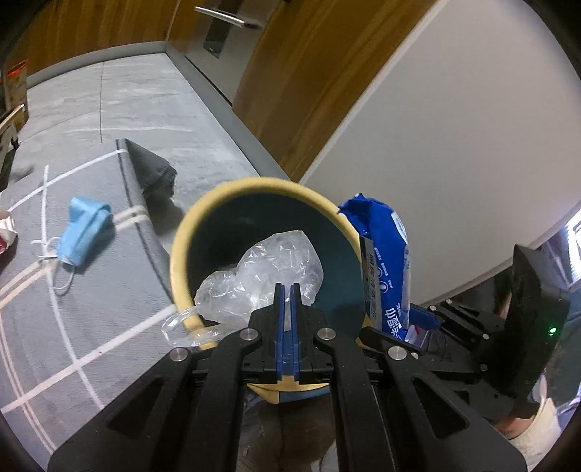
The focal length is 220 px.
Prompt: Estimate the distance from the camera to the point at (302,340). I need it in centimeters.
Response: 7.7 cm

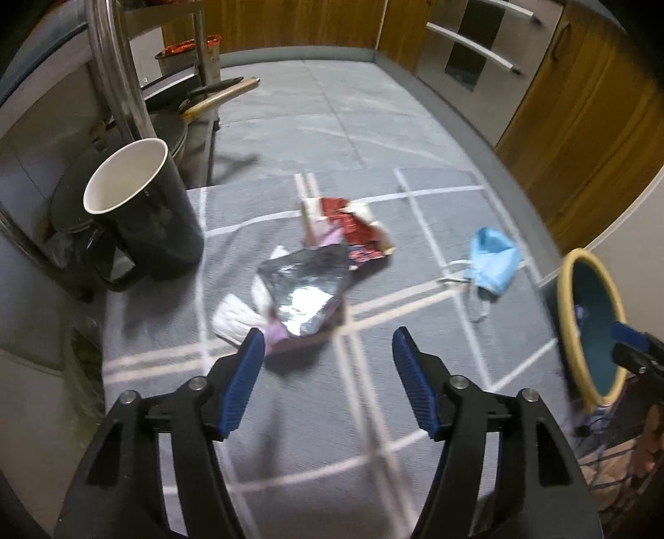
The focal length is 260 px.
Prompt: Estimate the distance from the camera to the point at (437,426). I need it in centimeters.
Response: 5.7 cm

